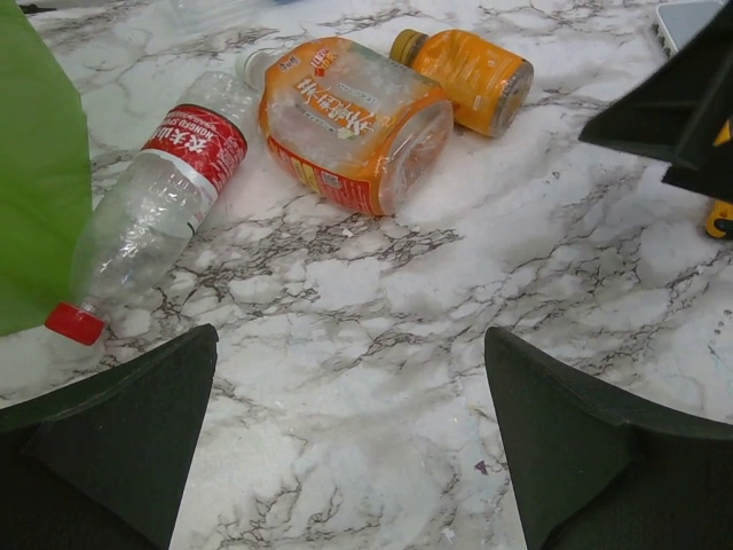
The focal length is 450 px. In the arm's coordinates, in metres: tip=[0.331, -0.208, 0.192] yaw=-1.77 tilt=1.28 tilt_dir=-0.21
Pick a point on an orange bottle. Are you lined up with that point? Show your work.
Orange bottle: pixel (487, 80)
Going straight down, the gripper lands at: (353, 408)
Gap right in the image ≈ 0.101 m
Gap up in the image ≈ 0.236 m
Image right, in the arm's axes = (cos(yaw), sin(yaw)) = (cos(-1.77), sin(-1.77)) = (-0.198, -0.980)
Image up, in the arm's axes = (-sin(yaw), cos(yaw)) = (0.980, -0.198)
Move = gap right × image right + gap up × image up = 0.101 × (-0.198, -0.980) + 0.236 × (0.980, -0.198) = (0.211, -0.146) m
New position = tip + move = (0.331, -0.208) + (0.211, -0.146) = (0.542, -0.354) m
Distance to move = √(0.211² + (-0.146)²) = 0.257 m
Lined up (within 0.02 m)? 0.257 ≥ 0.02, so no
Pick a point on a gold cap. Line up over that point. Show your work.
Gold cap: pixel (403, 52)
Going straight down, the gripper lands at: (353, 408)
Gap right in the image ≈ 0.041 m
Gap up in the image ≈ 0.289 m
Image right, in the arm's axes = (cos(yaw), sin(yaw)) = (cos(-1.77), sin(-1.77)) = (-0.198, -0.980)
Image up, in the arm's axes = (-sin(yaw), cos(yaw)) = (0.980, -0.198)
Move = gap right × image right + gap up × image up = 0.041 × (-0.198, -0.980) + 0.289 × (0.980, -0.198) = (0.275, -0.097) m
New position = tip + move = (0.331, -0.208) + (0.275, -0.097) = (0.606, -0.305) m
Distance to move = √(0.275² + (-0.097)²) = 0.292 m
Already lined up (within 0.02 m)? 0.292 ≥ 0.02, so no
